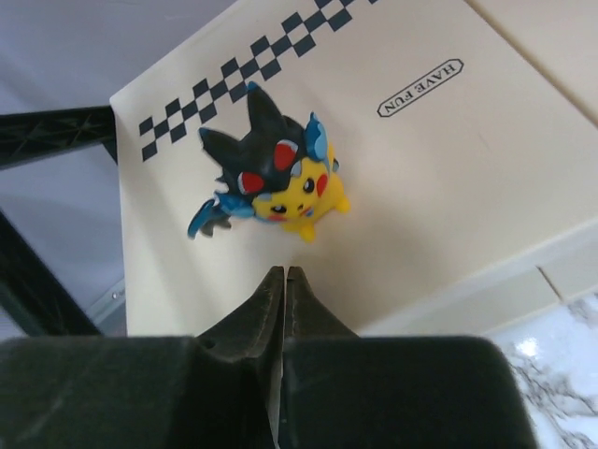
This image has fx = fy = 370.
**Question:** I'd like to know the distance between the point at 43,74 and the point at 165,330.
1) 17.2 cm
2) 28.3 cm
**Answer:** 2

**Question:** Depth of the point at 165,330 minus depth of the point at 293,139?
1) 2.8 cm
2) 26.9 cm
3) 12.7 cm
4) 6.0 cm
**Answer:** 4

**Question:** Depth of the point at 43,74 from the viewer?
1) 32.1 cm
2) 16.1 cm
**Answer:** 1

